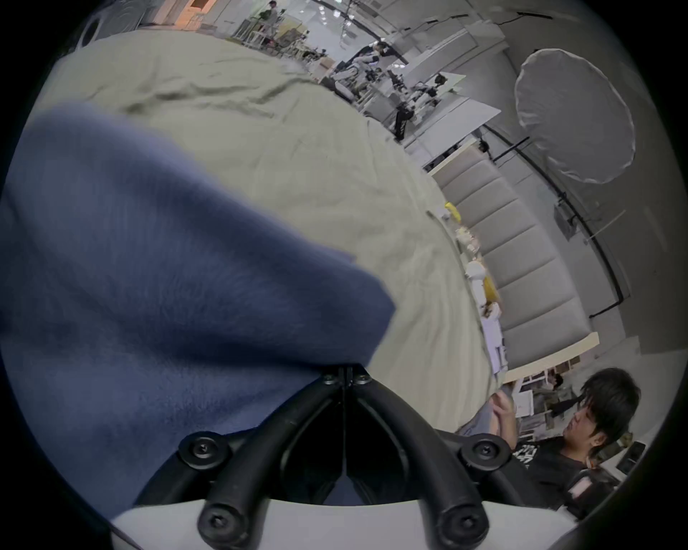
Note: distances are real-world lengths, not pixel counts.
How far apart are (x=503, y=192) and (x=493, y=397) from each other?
862mm

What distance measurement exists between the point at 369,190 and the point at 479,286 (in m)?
0.450

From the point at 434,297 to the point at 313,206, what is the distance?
8.94 inches

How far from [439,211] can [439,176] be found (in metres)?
0.576

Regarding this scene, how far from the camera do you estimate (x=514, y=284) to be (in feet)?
1.985

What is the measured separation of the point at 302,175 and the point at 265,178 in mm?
54

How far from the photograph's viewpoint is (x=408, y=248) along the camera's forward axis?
0.308 meters

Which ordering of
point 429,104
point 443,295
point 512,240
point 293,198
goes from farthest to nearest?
point 429,104, point 512,240, point 443,295, point 293,198

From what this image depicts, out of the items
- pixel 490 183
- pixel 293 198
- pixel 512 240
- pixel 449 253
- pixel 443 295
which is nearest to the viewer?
pixel 293 198

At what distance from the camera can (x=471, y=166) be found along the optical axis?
0.854 m

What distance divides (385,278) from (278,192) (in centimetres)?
14.2

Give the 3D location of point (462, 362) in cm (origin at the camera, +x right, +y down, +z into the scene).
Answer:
(19.9, 14.6, 28.7)

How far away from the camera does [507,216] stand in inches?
26.34

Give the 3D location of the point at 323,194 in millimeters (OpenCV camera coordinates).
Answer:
(-24, -93, 220)

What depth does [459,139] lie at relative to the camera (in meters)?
1.980

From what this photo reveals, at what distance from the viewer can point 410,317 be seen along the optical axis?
0.228 meters

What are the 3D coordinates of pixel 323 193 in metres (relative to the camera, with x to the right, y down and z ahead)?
(-0.024, -0.095, 0.220)

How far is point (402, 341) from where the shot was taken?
199mm

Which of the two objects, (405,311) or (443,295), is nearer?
(405,311)

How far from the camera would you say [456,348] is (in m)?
0.287

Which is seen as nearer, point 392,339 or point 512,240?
point 392,339

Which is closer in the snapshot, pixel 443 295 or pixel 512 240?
pixel 443 295

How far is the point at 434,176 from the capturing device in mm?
1057
